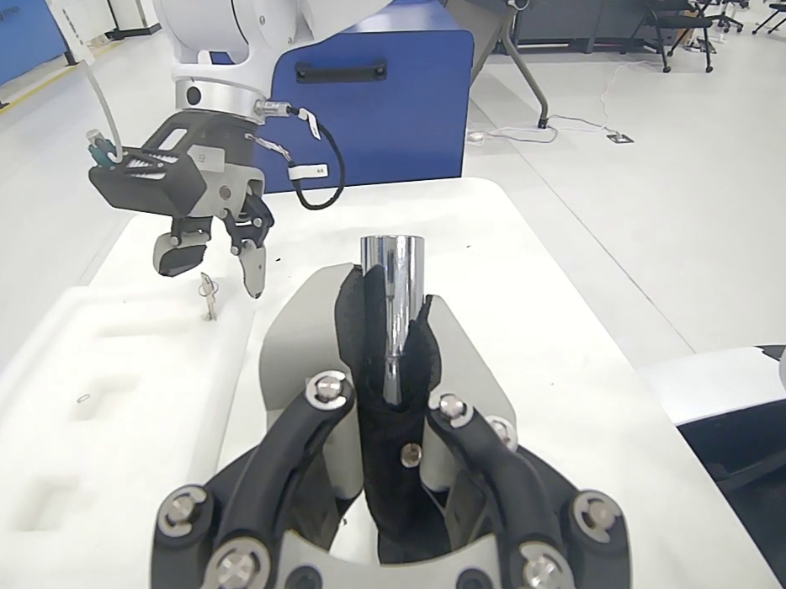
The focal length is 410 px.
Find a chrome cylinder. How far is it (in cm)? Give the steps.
Position in the image: (394, 295)
Edge pixels: (392, 236), (392, 404)
Size in the image = 404 - 236 = 168 px
Actual size ≈ 5.2 cm
Depth = focal length · actual size / size in the image = 410 · 5.2 / 168 = 12.7 cm
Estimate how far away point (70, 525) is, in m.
0.257
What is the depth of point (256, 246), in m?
0.383
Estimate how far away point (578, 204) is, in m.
1.831
